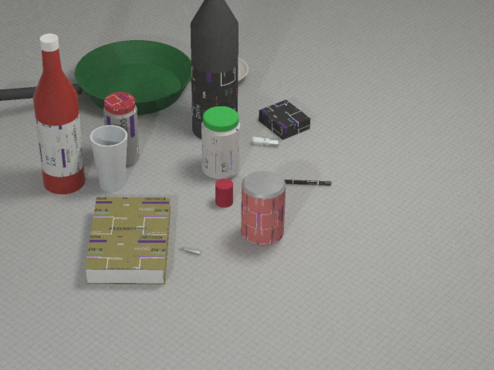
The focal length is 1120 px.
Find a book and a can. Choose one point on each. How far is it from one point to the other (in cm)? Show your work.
Book: pixel (129, 241), depth ≈ 186.8 cm
Can: pixel (262, 207), depth ≈ 186.0 cm
Gap in the image plane ≈ 22.9 cm
Depth gap = 186.8 - 186.0 = 0.8 cm
Total distance = √(gap in the image plane² + depth gap²) = √(22.9² + 0.8²) = 22.9 cm
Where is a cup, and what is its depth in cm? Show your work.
Location: (109, 156)
Edges: (108, 125), (108, 191)
Span in pixels = 191 - 125 = 66 px
Physical span ≈ 12.0 cm
Depth = focal length · physical span / span in pixels = 1120 · 12.0 / 66 = 203.6 cm
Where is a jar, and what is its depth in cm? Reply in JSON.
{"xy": [123, 119], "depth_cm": 201.4}
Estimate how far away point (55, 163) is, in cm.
197.7
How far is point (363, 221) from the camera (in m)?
1.970
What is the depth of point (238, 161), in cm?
205.2
